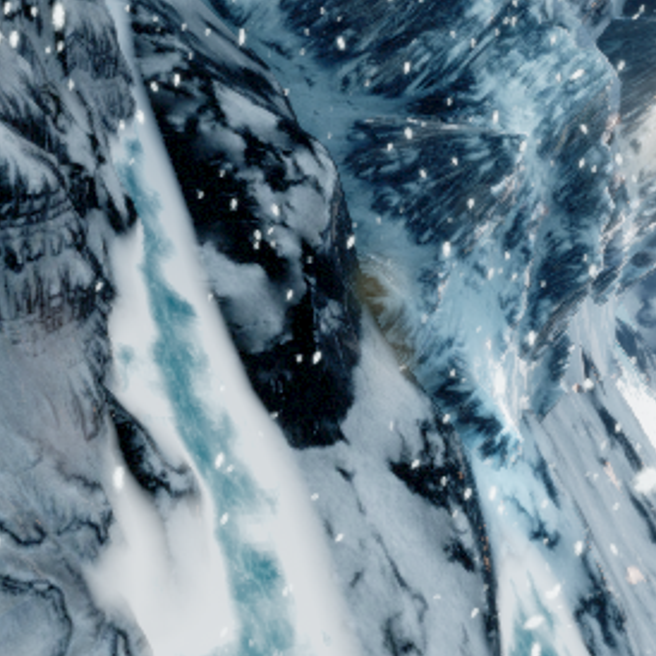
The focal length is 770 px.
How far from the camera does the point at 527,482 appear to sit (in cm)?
1609

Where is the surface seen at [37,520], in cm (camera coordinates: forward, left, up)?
(532, 212, -140)

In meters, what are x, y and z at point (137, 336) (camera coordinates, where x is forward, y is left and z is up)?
(7.90, 2.04, -0.10)

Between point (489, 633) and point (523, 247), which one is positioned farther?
point (523, 247)

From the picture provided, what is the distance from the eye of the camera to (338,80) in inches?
607

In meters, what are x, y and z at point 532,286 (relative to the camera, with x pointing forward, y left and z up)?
(17.75, -4.45, 0.90)

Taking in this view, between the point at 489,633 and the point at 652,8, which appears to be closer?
the point at 489,633

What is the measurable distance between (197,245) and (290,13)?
779cm

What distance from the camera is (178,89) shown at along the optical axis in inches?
423

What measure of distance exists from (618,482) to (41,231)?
21149mm

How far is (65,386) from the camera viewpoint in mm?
6138

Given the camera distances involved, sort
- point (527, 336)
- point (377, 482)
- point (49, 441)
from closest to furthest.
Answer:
point (49, 441)
point (377, 482)
point (527, 336)

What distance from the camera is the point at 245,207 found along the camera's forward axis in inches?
401

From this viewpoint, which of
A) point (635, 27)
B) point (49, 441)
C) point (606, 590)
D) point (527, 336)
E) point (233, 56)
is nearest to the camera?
point (49, 441)

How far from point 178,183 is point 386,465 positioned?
4.68 meters

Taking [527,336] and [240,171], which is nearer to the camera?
[240,171]

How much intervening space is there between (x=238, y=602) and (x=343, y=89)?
11.0 meters

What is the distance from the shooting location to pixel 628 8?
29512mm

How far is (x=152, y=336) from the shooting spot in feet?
26.9

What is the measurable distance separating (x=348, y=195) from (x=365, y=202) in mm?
340

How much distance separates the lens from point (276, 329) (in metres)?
9.55

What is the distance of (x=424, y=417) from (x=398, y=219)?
14.3 ft

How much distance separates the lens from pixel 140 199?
9445 mm
